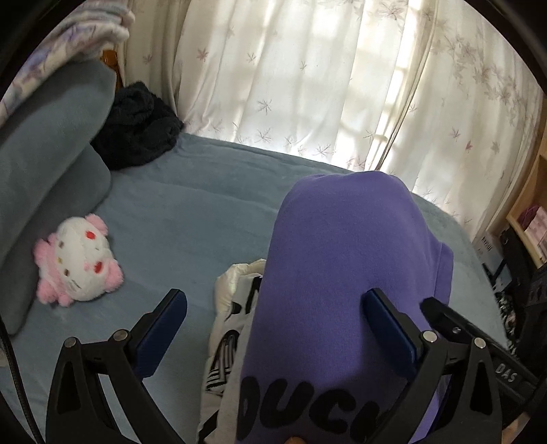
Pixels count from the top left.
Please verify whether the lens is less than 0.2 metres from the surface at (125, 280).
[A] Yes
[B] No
B
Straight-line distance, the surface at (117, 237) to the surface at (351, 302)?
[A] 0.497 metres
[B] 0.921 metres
A
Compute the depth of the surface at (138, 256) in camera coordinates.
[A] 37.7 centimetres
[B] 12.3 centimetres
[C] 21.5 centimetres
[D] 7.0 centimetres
A
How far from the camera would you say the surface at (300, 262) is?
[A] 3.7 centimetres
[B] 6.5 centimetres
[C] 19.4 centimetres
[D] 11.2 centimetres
D
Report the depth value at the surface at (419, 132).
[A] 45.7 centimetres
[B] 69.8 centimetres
B
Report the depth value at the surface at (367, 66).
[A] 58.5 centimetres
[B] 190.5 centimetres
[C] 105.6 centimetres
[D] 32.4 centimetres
A
